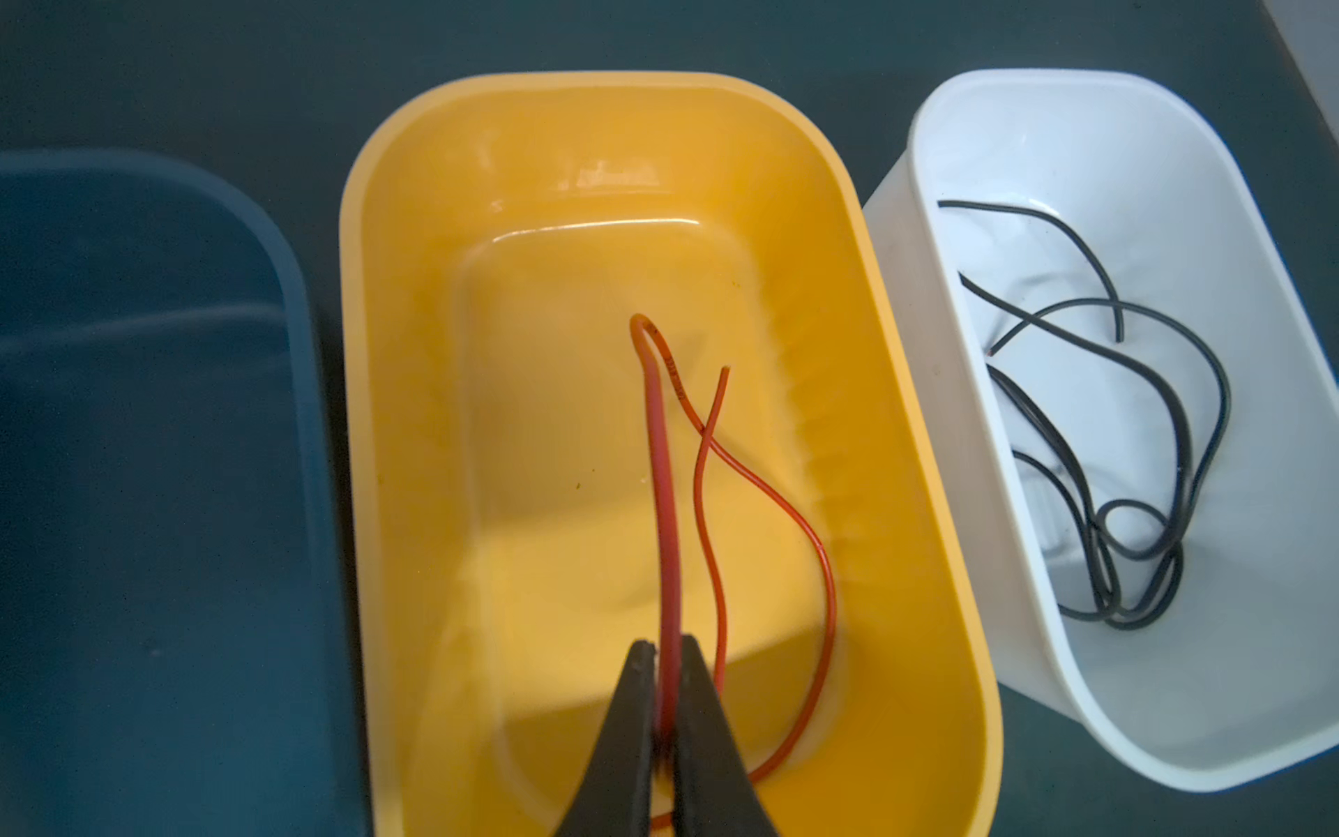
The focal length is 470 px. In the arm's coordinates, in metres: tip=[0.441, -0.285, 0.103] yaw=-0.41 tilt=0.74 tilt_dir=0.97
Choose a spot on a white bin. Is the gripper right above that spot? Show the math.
White bin: pixel (1206, 695)
Going straight down, the gripper lands at: (615, 608)
Offset right in the picture ≈ 0.219 m
Offset up in the picture ≈ -0.031 m
Picture right, in the arm's axes = (cos(yaw), sin(yaw)) = (cos(-0.41), sin(-0.41)) = (0.917, -0.399)
Picture up, in the arm's axes = (-sin(yaw), cos(yaw)) = (0.399, 0.917)
Move = offset right · picture right + offset up · picture up = 0.219 · (0.917, -0.399) + (-0.031) · (0.399, 0.917) = (0.188, -0.116) m
Goal = tip + move = (0.441, -0.285) + (0.188, -0.116) = (0.629, -0.401) m
Distance to move = √(0.188² + (-0.116)²) = 0.221 m
Lined up (within 0.02 m)? 0.221 ≥ 0.02, so no
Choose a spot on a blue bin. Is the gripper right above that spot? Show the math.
Blue bin: pixel (178, 687)
Going straight down, the gripper lands at: (615, 608)
Offset right in the picture ≈ -0.141 m
Offset up in the picture ≈ -0.019 m
Picture right, in the arm's axes = (cos(yaw), sin(yaw)) = (cos(-0.41), sin(-0.41)) = (0.917, -0.399)
Picture up, in the arm's axes = (-sin(yaw), cos(yaw)) = (0.399, 0.917)
Move = offset right · picture right + offset up · picture up = -0.141 · (0.917, -0.399) + (-0.019) · (0.399, 0.917) = (-0.137, 0.039) m
Goal = tip + move = (0.441, -0.285) + (-0.137, 0.039) = (0.304, -0.246) m
Distance to move = √((-0.137)² + 0.039²) = 0.142 m
Lined up (within 0.02 m)? 0.142 ≥ 0.02, so no
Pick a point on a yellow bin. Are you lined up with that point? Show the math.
Yellow bin: pixel (551, 204)
Going straight down, the gripper lands at: (615, 608)
Offset right in the picture ≈ -0.031 m
Offset up in the picture ≈ 0.151 m
Picture right, in the arm's axes = (cos(yaw), sin(yaw)) = (cos(-0.41), sin(-0.41)) = (0.917, -0.399)
Picture up, in the arm's axes = (-sin(yaw), cos(yaw)) = (0.399, 0.917)
Move = offset right · picture right + offset up · picture up = -0.031 · (0.917, -0.399) + 0.151 · (0.399, 0.917) = (0.032, 0.151) m
Goal = tip + move = (0.441, -0.285) + (0.032, 0.151) = (0.473, -0.134) m
Distance to move = √(0.032² + 0.151²) = 0.154 m
Lined up (within 0.02 m)? 0.154 ≥ 0.02, so no
